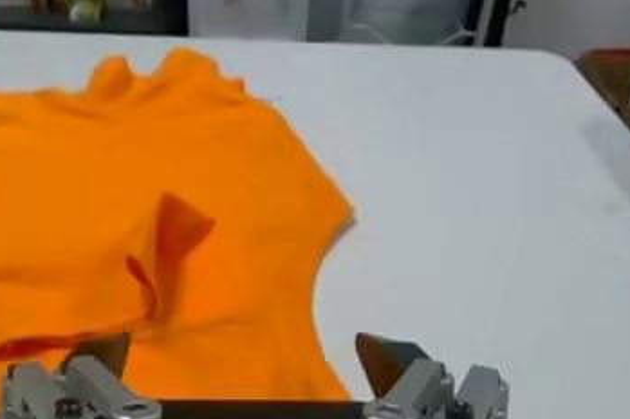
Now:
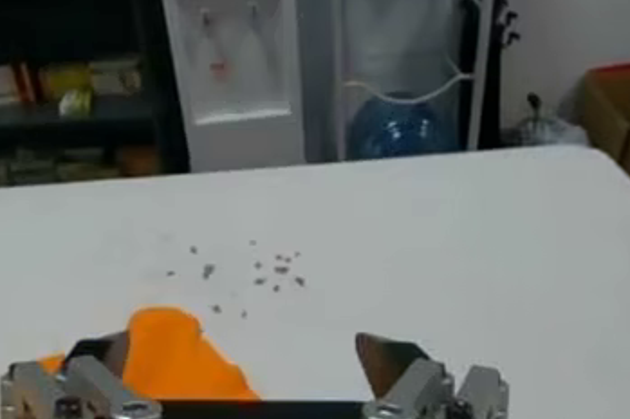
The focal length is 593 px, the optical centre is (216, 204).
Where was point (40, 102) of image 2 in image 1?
[51, 6]
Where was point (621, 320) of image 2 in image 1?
[543, 167]
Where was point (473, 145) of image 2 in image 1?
hidden
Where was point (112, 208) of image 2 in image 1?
[117, 56]
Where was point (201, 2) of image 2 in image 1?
out of view
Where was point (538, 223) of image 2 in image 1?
[493, 101]
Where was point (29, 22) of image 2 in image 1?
out of view
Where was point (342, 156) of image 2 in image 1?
hidden
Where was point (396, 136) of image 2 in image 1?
hidden
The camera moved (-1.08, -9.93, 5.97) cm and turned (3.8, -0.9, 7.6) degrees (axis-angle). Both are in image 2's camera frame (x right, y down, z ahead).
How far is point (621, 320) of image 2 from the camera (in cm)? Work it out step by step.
Match in image 1: (543, 167)
Lens distortion: small
Corrected for the turn = (543, 167) rotated by (-3.8, 0.9, -7.6) degrees = (549, 162)
Parallax in y = 162 - 320 = -158 px
Pixels from centre = 162 - 204 = -42 px
Depth = (focal length * move down - pixels from centre * move ahead) / parallax = (593 * (-9.93) - (-42) * 5.97) / (-158) = (-5888.49 - (-250.74)) / (-158) = -5637.75 / (-158) = 35.7 cm
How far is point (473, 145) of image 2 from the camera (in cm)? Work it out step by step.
Match in image 1: hidden, so can't triangulate
Depth by eye: about 153.2 cm
